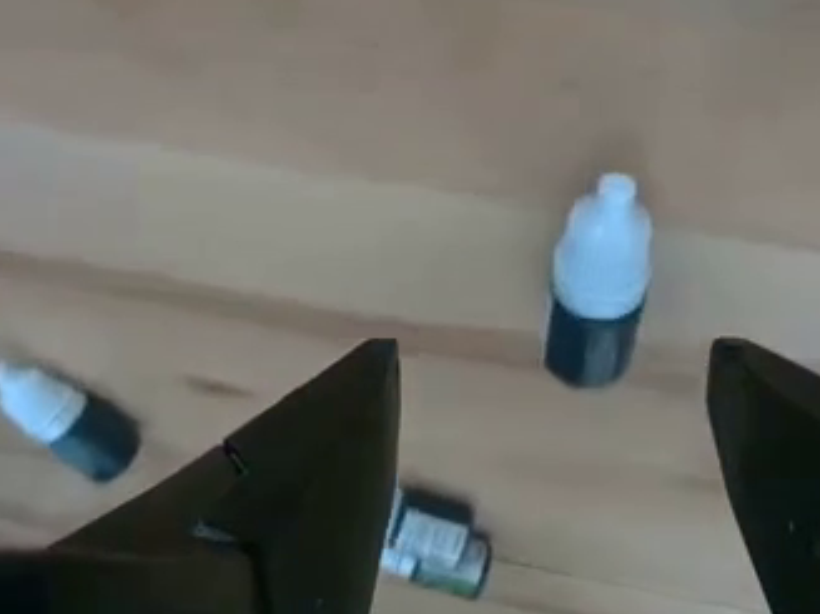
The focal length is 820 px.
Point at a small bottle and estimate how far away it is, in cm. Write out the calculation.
Position in the image: (603, 249)
Edge pixels: (552, 275), (646, 285)
Size in pixels = √((646 - 552)² + (285 - 275)²) = 95 px
Real size ≈ 1.7 cm
Depth = focal length · real size / size in pixels = 820 · 1.7 / 95 = 14.7 cm
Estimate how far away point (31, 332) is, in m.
0.227
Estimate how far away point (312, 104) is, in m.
0.147
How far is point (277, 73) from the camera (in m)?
0.143
